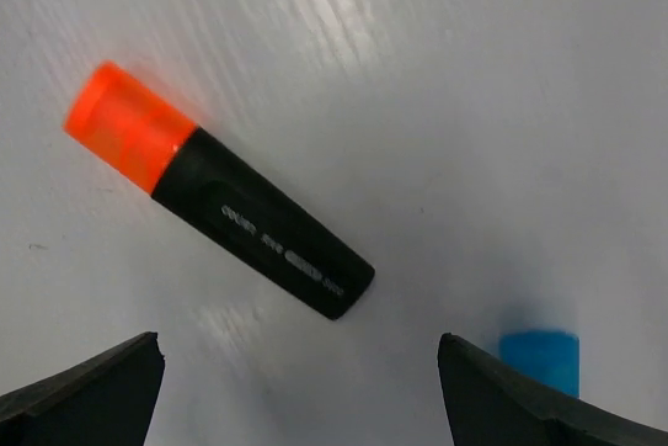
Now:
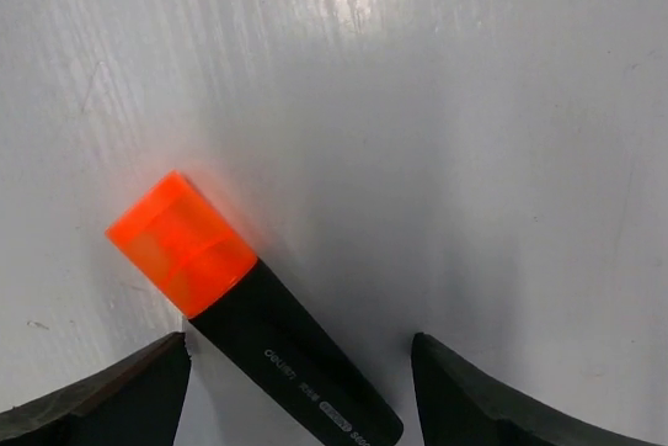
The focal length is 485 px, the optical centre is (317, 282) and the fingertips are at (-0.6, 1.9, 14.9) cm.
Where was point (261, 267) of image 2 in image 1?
[204, 135]
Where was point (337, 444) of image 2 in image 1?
[311, 295]
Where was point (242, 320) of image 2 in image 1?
[194, 183]
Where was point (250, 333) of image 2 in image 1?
[203, 194]
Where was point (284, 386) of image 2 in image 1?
[248, 242]
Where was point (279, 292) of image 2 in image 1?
[224, 155]
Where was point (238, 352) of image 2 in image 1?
[198, 217]
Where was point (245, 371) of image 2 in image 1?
[212, 238]
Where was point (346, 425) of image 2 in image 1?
[316, 273]
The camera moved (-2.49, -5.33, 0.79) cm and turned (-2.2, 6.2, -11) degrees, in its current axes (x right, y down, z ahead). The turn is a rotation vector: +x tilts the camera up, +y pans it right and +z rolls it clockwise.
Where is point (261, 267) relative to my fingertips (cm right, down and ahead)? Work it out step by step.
In image 1: (204, 135)
Lens distortion: small
Without the rotation = (204, 135) rotated by (2.2, -6.2, 11) degrees = (179, 85)
Shift in y = 85 - 267 = -182 px
Pixels from centre = 85 - 282 = -197 px
Depth = (focal length × move down - pixels from centre × move ahead) / shift = (485 × (-5.33) - (-197) × 0.79) / (-182) = (-2585.05 - (-155.63)) / (-182) = -2429.42 / (-182) = 13.3 cm
Right of the camera = (x - centre x) × depth / focal length = (261 - 317) × 13.3 / 485 = -1.5 cm
Down from the camera = (y - centre y) × depth / focal length = (267 - 282) × 13.3 / 485 = -0.4 cm
From the fingertips = (right, down, depth) - fingertips = (-1.5, -0.4, 13.3) - (-0.6, 1.9, 14.9) = (-0.9, -2.3, -1.6) cm
Would closing now pinch that exact spot? no
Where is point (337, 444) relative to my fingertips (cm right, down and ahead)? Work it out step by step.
In image 1: (311, 295)
Lens distortion: small
Without the rotation = (311, 295) rotated by (2.2, -6.2, 11) degrees = (258, 270)
Shift in y = 270 - 444 = -174 px
Pixels from centre = 270 - 282 = -12 px
Depth = (focal length × move down - pixels from centre × move ahead) / shift = (485 × (-5.33) - (-12) × 0.79) / (-174) = (-2585.05 - (-9.48)) / (-174) = -2575.57 / (-174) = 14.8 cm
Right of the camera = (x - centre x) × depth / focal length = (337 - 317) × 14.8 / 485 = 0.6 cm
Down from the camera = (y - centre y) × depth / focal length = (444 - 282) × 14.8 / 485 = 4.9 cm
From the fingertips = (right, down, depth) - fingertips = (0.6, 4.9, 14.8) - (-0.6, 1.9, 14.9) = (1.2, 3.0, -0.1) cm
Would closing now pinch that exact spot? no
